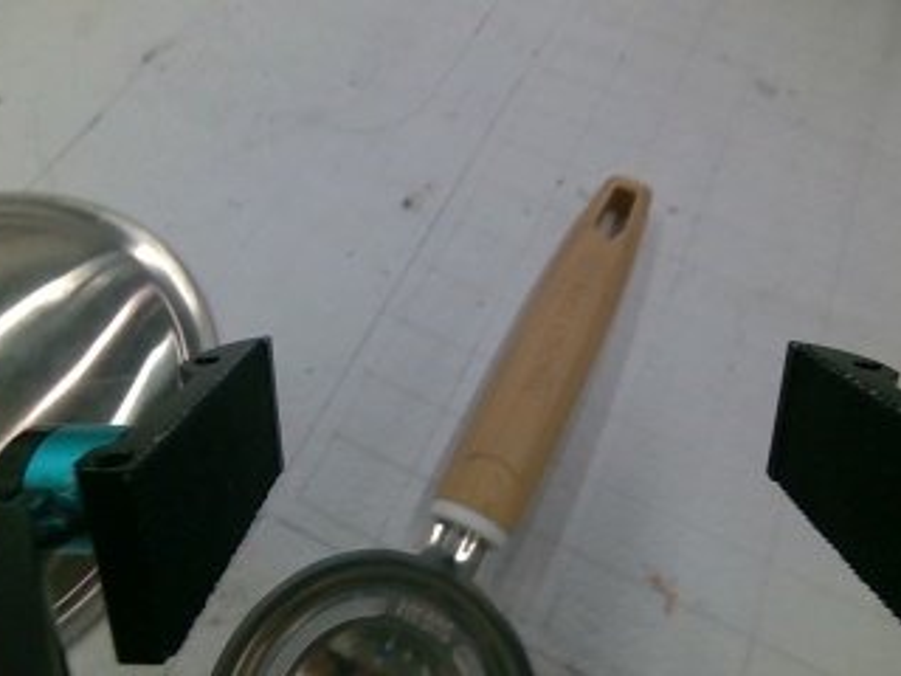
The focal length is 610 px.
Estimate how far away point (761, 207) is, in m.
0.209
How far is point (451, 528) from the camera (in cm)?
14.7
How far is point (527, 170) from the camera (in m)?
0.211
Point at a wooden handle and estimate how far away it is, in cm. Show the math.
Position in the image: (516, 426)
Edges: (512, 334), (589, 369)
Apparent size = √((589 - 512)² + (369 - 334)²) = 85 px
Real size ≈ 2.3 cm
Distance from the camera = focal length × real size / apparent size = 610 × 2.3 / 85 = 16.5 cm
